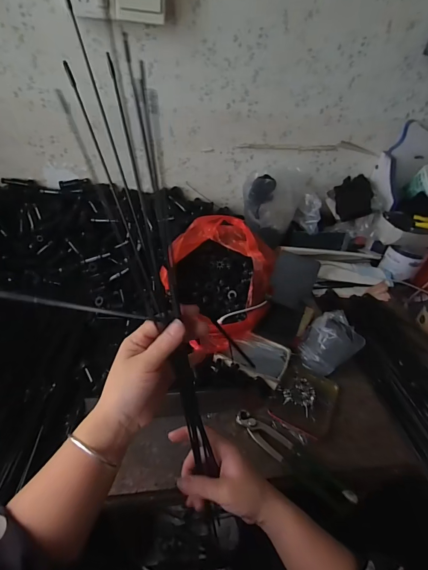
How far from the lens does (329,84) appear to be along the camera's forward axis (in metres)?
0.75

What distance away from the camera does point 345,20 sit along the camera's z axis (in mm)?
674

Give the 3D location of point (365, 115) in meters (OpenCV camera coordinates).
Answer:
(0.365, -0.409, 0.810)

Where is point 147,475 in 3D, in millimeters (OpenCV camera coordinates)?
(-96, 275, 484)

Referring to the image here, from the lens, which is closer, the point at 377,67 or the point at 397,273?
the point at 377,67

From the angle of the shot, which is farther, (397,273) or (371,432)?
(397,273)

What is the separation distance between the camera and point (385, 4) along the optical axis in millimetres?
654

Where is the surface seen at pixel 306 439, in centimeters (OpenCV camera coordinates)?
(14.8, 24.9, 54.0)

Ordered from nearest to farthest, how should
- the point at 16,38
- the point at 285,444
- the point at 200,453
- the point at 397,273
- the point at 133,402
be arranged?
the point at 133,402, the point at 200,453, the point at 285,444, the point at 16,38, the point at 397,273

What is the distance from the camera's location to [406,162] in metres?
0.88

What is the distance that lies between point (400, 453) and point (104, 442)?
476 millimetres

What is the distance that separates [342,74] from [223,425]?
0.77m

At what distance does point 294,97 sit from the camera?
763 millimetres

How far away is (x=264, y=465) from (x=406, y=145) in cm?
82.8

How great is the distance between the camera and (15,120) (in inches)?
28.73

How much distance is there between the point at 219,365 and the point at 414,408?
0.34 meters

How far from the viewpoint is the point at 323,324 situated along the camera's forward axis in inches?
25.12

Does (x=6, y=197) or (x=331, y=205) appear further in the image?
(x=331, y=205)

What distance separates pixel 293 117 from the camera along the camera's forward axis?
79.3 cm

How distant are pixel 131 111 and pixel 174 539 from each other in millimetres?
1176

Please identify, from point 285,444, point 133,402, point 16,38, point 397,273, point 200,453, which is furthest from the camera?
point 397,273

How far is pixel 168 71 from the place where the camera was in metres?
0.70

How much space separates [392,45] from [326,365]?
690 mm
